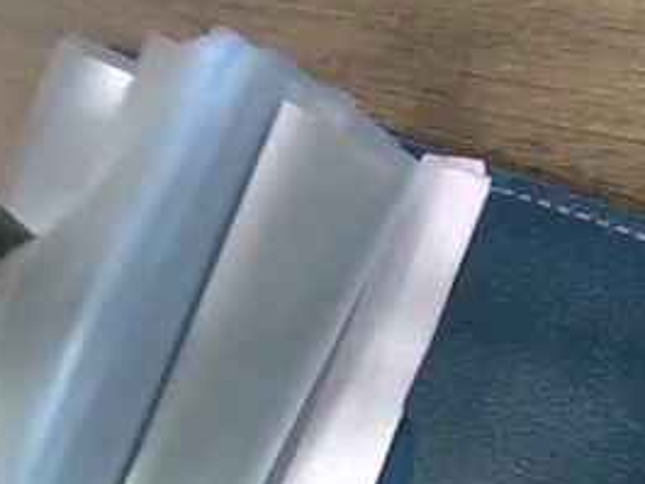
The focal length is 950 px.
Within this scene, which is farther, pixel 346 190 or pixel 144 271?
pixel 346 190

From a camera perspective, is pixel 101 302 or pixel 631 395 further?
pixel 631 395

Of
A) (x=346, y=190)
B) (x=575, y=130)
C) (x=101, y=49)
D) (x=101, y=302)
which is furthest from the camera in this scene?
(x=101, y=49)

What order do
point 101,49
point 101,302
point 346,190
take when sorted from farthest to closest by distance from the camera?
point 101,49 → point 346,190 → point 101,302

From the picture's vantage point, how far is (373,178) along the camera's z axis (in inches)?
5.63

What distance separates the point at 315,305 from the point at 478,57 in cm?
5.7

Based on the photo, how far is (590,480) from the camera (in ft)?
0.472

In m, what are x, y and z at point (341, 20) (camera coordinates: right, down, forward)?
(0.003, -0.043, 0.188)

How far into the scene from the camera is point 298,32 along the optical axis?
19.2 cm

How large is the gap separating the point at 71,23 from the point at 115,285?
13.5cm

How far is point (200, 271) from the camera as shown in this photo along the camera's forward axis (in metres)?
0.121

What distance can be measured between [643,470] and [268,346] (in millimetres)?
54

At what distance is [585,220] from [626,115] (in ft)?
0.059

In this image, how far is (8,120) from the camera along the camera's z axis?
23.2 cm

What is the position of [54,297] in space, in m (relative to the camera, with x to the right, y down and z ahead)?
(-0.034, 0.007, 0.116)

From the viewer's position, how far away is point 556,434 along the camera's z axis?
0.148m

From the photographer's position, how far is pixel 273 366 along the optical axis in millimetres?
141

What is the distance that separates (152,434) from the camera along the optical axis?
125mm

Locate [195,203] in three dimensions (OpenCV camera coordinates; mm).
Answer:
(-15, -5, 115)

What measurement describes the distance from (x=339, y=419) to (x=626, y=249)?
0.173ft

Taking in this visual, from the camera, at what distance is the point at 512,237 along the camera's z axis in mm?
158

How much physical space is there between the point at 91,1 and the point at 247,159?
0.125 m
